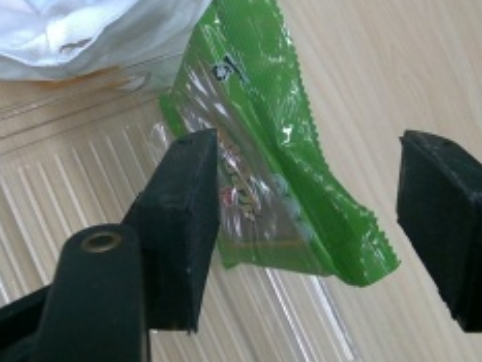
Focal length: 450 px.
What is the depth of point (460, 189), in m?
0.08
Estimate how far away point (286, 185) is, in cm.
16.2
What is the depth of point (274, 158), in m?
0.16
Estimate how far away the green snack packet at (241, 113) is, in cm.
16.9
